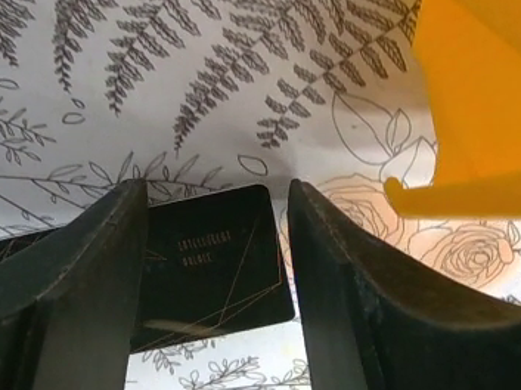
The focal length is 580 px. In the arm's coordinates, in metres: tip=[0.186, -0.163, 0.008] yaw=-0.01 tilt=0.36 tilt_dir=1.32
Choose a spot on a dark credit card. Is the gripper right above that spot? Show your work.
Dark credit card: pixel (214, 272)
Going straight down, the gripper lands at: (214, 187)
Gap right in the image ≈ 0.000 m
Gap up in the image ≈ -0.027 m
Image right, in the arm's axes = (cos(yaw), sin(yaw)) = (cos(-0.01), sin(-0.01)) = (1.000, -0.010)
Image up, in the arm's axes = (-sin(yaw), cos(yaw)) = (0.010, 1.000)
Move = gap right × image right + gap up × image up = 0.000 × (1.000, -0.010) + (-0.027) × (0.010, 1.000) = (0.000, -0.027) m
Goal = tip + move = (0.186, -0.163) + (0.000, -0.027) = (0.186, -0.190) m
Length of the move = √(0.000² + (-0.027)²) = 0.027 m
Lined up (within 0.02 m)? 0.027 ≥ 0.02, so no
